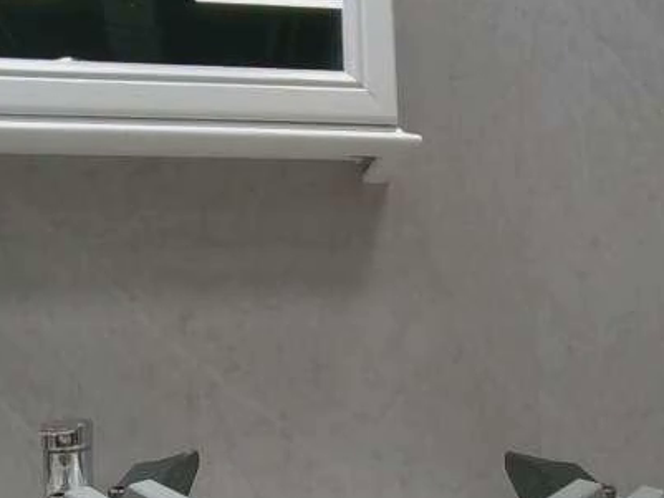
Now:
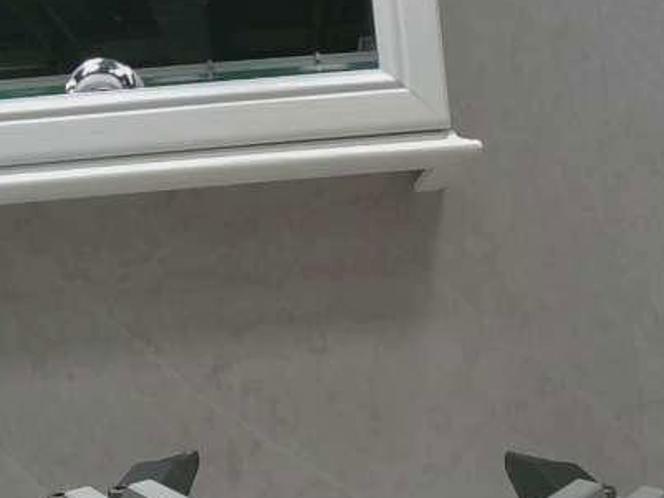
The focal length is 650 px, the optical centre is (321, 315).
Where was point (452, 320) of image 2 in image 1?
[388, 291]
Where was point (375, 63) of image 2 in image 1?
[339, 66]
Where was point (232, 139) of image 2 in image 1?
[219, 114]
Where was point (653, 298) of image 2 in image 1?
[552, 288]
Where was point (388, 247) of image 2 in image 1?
[338, 226]
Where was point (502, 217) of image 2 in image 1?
[434, 210]
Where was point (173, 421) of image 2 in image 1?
[139, 359]
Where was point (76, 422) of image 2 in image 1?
[51, 355]
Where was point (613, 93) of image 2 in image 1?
[529, 119]
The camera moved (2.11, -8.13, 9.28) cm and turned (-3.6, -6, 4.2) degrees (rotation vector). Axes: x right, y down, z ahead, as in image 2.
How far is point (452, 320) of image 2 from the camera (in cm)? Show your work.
Same point in image 1: (388, 291)
Lens distortion: small
Corrected for the turn = (388, 291) rotated by (3.6, 6, -4.2) degrees = (455, 242)
Disparity in y = 242 - 320 = -78 px
Pixels from centre = 242 - 315 = -73 px
Depth = (focal length * move down - pixels from centre * move ahead) / disparity = (650 * (-8.13) - (-73) * 9.28) / (-78) = (-5284.5 - (-677.44)) / (-78) = -4607.06 / (-78) = 59.1 cm
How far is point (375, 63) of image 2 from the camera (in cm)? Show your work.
Same point in image 1: (339, 66)
Lens distortion: small
Corrected for the turn = (339, 66) rotated by (3.6, 6, -4.2) degrees = (388, 13)
Disparity in y = 13 - 63 = -50 px
Pixels from centre = 13 - 315 = -302 px
Depth = (focal length * move down - pixels from centre * move ahead) / disparity = (650 * (-8.13) - (-302) * 9.28) / (-50) = (-5284.5 - (-2802.56)) / (-50) = -2481.94 / (-50) = 49.6 cm
